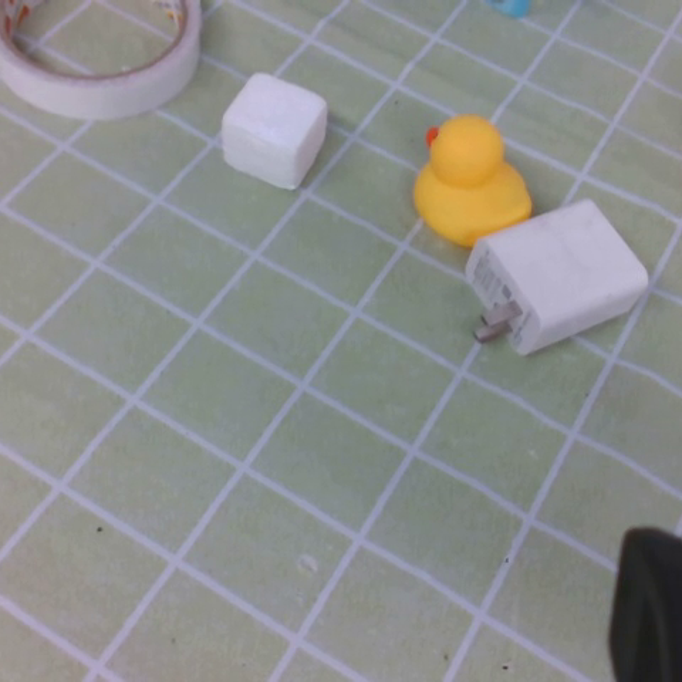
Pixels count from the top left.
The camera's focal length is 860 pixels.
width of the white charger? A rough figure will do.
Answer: Roughly 6 cm
